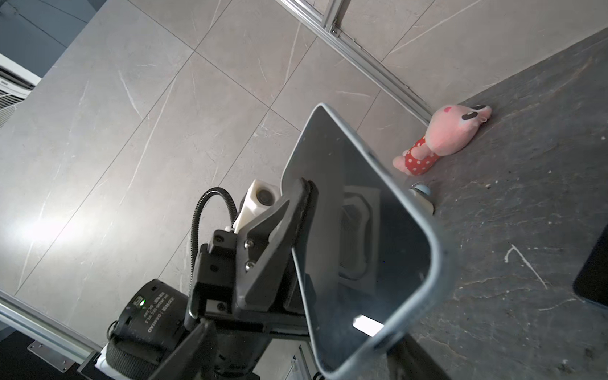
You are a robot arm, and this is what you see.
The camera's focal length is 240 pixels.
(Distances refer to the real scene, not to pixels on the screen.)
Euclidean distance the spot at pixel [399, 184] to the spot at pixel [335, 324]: 2.3 inches
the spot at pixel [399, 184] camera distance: 3.5 inches
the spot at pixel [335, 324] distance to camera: 3.8 inches
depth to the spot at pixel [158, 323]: 7.8 inches
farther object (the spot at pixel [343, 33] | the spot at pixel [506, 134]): the spot at pixel [343, 33]
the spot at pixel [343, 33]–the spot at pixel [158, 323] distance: 31.8 inches
